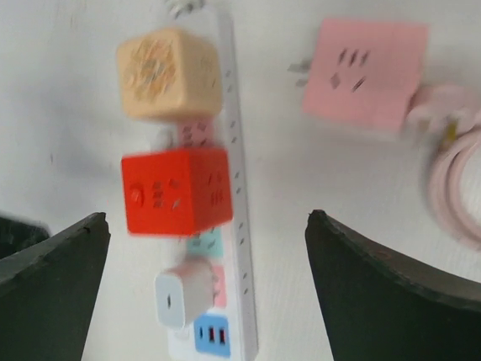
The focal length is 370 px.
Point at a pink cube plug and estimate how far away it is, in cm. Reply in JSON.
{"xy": [365, 72], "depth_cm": 21.0}
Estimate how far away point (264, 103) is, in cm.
30.3
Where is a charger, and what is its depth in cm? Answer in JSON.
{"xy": [183, 294], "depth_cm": 26.5}
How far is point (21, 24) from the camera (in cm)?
45.6
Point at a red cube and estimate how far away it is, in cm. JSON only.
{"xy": [177, 190], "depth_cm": 24.1}
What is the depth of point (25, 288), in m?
0.08
